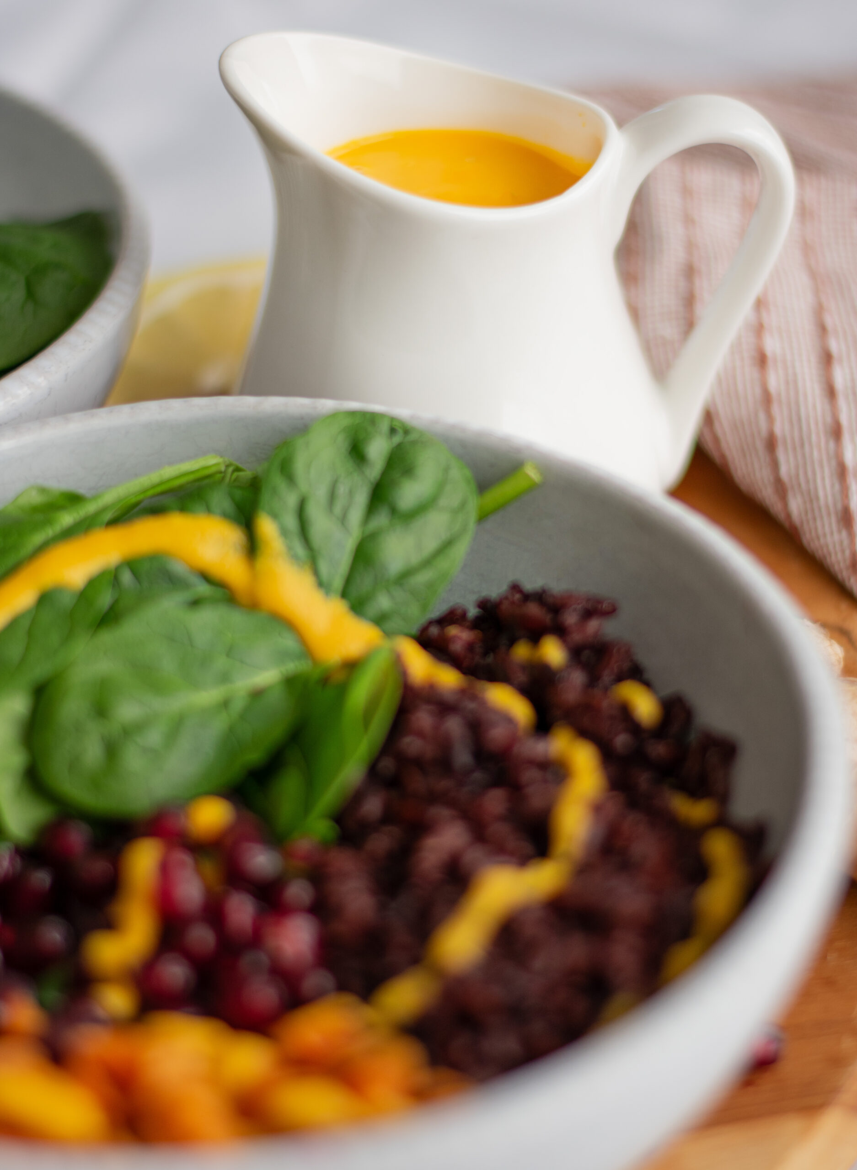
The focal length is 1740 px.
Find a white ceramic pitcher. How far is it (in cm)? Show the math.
Position in the image: (483, 267)
Opposite edges: (225, 84), (721, 351)
Apparent size = sqrt((721 - 225)^2 + (351 - 84)^2) = 563 px
True size: about 11.1 cm
Distance from the camera = focal length * true size / apparent size = 1740 * 11.1 / 563 = 34.3 cm
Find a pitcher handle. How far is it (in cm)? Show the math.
Position in the image: (748, 257)
Opposite edges: (674, 482), (713, 96)
Apparent size = sqrt((713 - 674)^2 + (482 - 96)^2) = 388 px
True size: about 7.8 cm
Distance from the camera = focal length * true size / apparent size = 1740 * 7.8 / 388 = 35.0 cm
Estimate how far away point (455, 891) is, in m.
0.250
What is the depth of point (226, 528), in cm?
29.8
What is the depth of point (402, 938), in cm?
24.6
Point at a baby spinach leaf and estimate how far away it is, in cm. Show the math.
Position in the image: (166, 707)
Opposite edges: (38, 768), (300, 646)
Apparent size = sqrt((300 - 38)^2 + (768 - 646)^2) = 289 px
True size: about 4.6 cm
Distance from the camera = focal length * true size / apparent size = 1740 * 4.6 / 289 = 27.7 cm
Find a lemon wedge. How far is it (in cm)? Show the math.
Position in the image: (192, 332)
Opposite edges: (117, 405), (259, 259)
Apparent size = sqrt((259 - 117)^2 + (405 - 259)^2) = 204 px
True size: about 5.1 cm
Distance from the camera = focal length * true size / apparent size = 1740 * 5.1 / 204 = 43.5 cm
